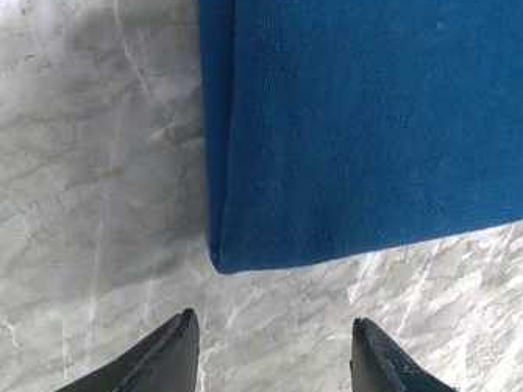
Q1. What's the horizontal offset of the navy cloth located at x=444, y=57 from the tool tip in this view? Answer in centimetres. Reply in plain English.
A1. Around 4.2 centimetres right.

Q2. Along the line the hand is pointing, how far ahead of the fingertips does the navy cloth lie? Answer in centimetres. Reply in plain English.
A2. Around 5.4 centimetres to go.

